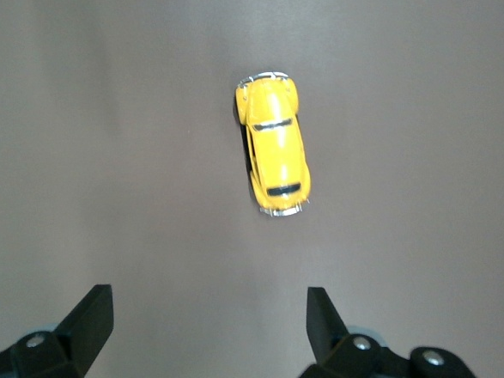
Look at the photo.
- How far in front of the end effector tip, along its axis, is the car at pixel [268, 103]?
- 9.1 centimeters
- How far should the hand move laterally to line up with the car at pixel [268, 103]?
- 3.6 centimeters right
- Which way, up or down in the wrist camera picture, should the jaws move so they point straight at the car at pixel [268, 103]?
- up
